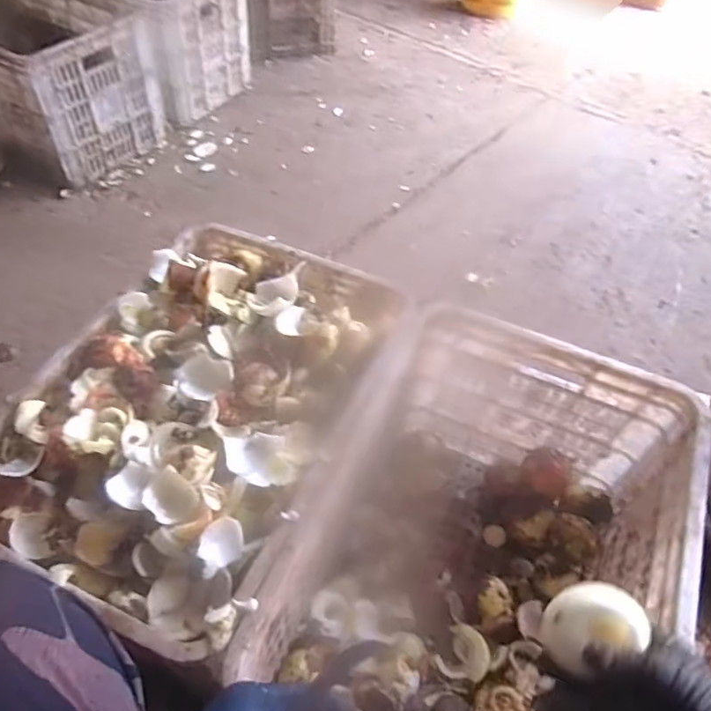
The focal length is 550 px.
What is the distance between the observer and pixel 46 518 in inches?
21.50

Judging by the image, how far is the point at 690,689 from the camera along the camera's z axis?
10.86 inches

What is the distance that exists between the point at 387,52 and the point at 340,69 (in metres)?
0.22

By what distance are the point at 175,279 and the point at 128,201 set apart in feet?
2.52

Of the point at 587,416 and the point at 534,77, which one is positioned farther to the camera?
the point at 534,77

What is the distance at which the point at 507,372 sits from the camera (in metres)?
0.76

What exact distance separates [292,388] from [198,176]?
98.7cm

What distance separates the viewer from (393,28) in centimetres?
214.4

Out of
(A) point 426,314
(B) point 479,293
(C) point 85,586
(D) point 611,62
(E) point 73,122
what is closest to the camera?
(C) point 85,586

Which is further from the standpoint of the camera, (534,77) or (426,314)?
(534,77)

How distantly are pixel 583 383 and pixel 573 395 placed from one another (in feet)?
0.08

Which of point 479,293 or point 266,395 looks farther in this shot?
point 479,293

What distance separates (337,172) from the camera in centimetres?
148.7

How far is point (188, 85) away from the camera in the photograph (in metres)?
1.60

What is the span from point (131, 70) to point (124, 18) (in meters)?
0.10

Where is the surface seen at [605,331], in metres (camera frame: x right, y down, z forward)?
(0.484, -0.037, 1.125)

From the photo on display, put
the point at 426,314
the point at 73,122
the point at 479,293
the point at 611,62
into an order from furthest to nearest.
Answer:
the point at 611,62
the point at 73,122
the point at 479,293
the point at 426,314

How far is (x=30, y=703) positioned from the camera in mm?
311

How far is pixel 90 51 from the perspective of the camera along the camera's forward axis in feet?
4.25

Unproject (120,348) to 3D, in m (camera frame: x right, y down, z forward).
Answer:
(-0.284, -0.005, 0.657)

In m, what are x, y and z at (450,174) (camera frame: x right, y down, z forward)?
(0.236, -0.446, 1.494)

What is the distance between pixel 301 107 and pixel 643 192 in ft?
3.12

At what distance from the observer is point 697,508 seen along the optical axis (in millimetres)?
561
